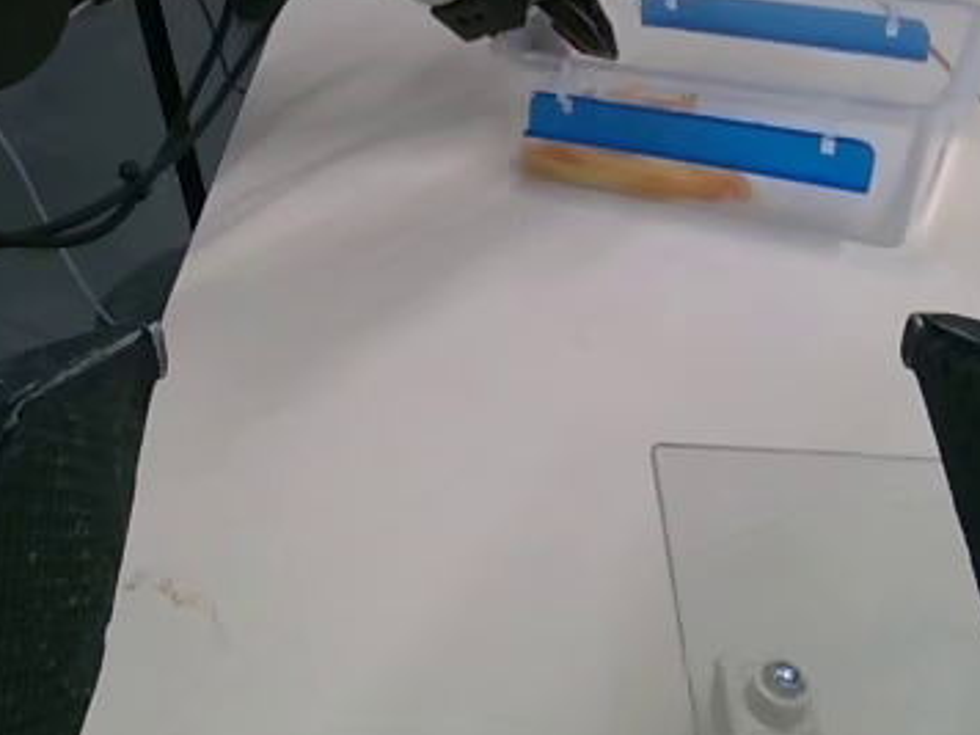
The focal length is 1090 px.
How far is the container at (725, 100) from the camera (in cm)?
42.9
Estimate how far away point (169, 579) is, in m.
0.32
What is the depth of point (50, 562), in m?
0.07
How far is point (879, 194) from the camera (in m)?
0.42
